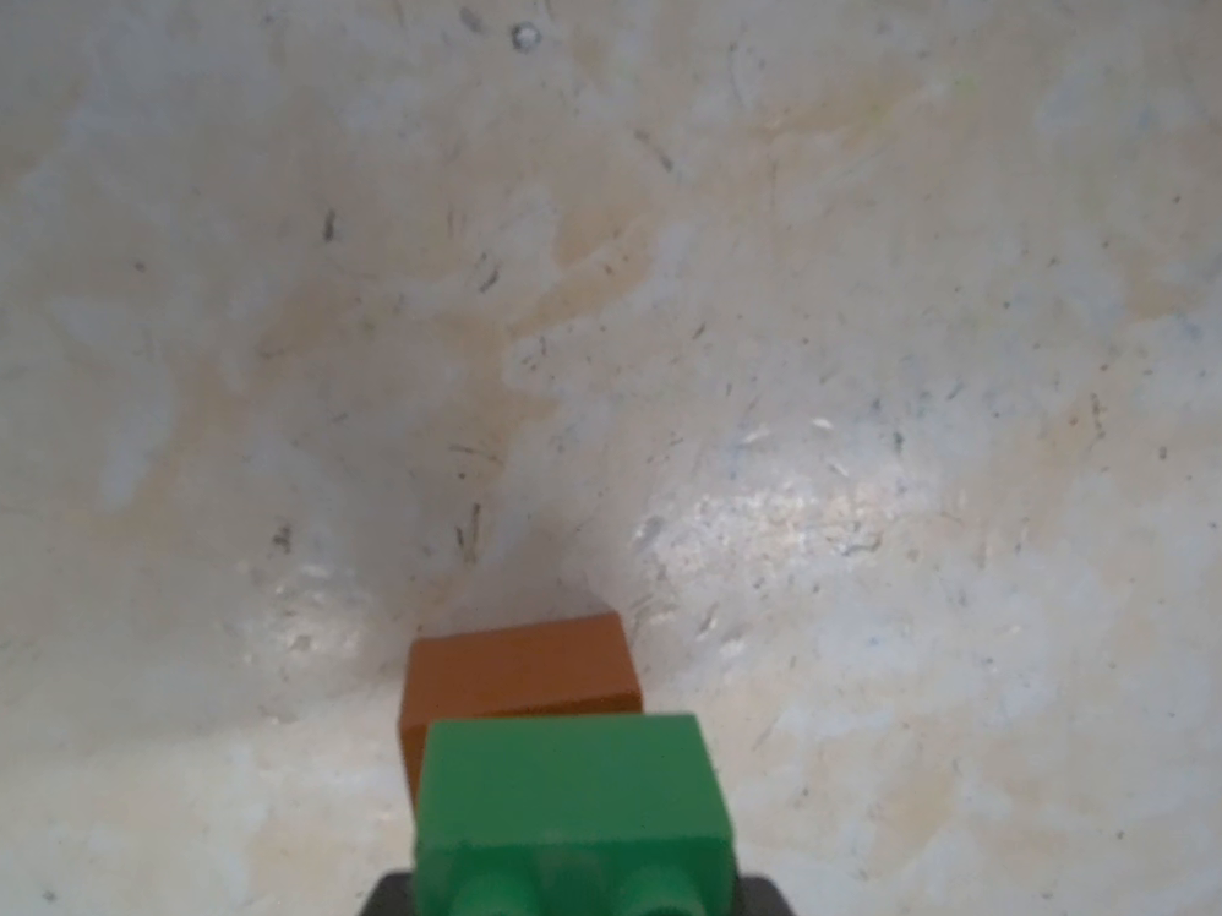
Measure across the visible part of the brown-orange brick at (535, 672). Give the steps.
Actual size ~ 3.2 cm
Edge pixels: (399, 728), (624, 636)
Apparent size = sqrt((624 - 399)**2 + (728 - 636)**2) = 243 px
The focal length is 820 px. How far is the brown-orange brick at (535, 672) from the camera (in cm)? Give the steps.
Distance = focal length * actual size / apparent size = 820 * 3.2 / 243 = 10.8 cm
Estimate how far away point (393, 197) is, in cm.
9.8
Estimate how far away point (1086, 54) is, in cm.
10.0
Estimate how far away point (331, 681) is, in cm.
11.7
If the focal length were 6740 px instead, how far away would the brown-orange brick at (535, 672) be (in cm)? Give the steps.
Distance = focal length * actual size / apparent size = 6740 * 3.2 / 243 = 88.8 cm
